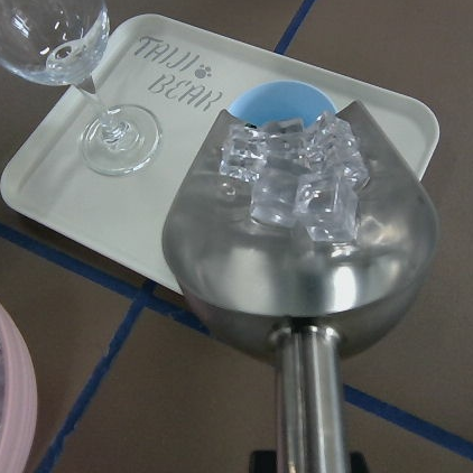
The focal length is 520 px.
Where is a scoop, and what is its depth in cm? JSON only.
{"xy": [296, 302], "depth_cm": 15.2}
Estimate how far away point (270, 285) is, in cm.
15.7
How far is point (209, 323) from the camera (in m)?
0.169
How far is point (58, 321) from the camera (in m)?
0.378
